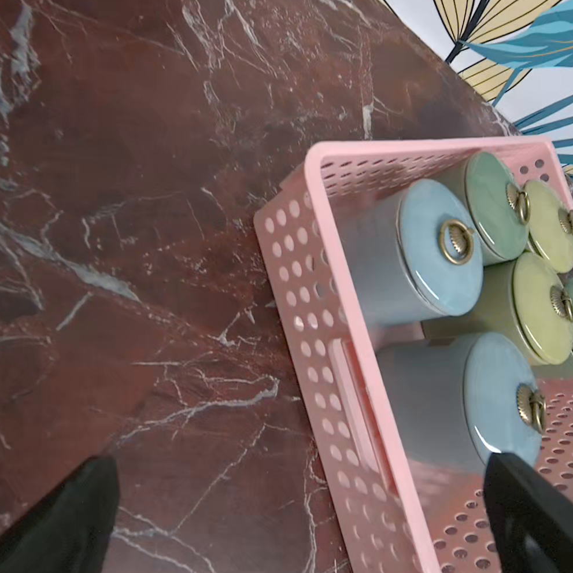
Would a small move of the gripper to the camera's left take it farther from the light blue tea canister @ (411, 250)? Answer: Yes
Would shifting the gripper to the right, as the camera sees it, shrink its sideways misalignment with the light blue tea canister? Answer: Yes
